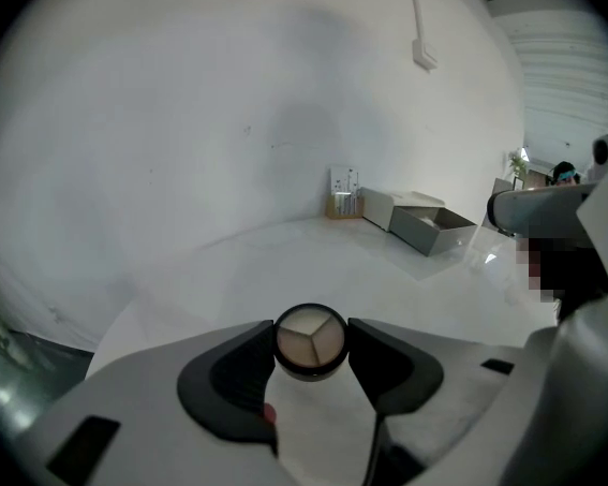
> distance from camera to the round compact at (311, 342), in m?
0.087
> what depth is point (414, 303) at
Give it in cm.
17.6
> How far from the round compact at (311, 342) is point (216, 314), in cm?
12.9
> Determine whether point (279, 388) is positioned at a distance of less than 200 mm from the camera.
yes
